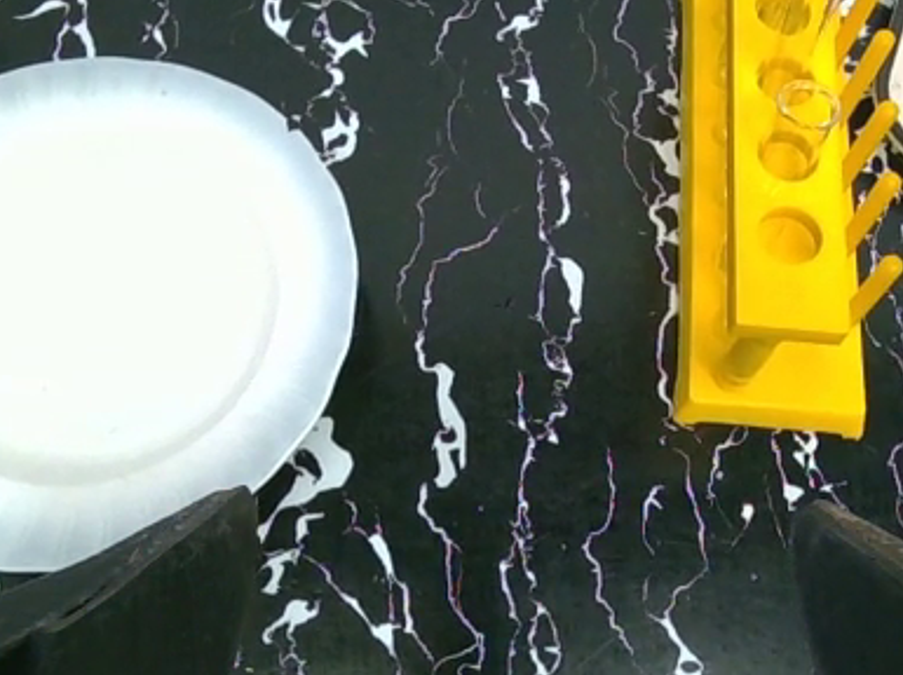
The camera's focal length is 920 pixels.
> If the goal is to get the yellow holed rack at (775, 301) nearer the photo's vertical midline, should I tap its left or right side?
Right.
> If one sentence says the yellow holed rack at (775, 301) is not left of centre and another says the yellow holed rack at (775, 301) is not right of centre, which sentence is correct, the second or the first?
The first.
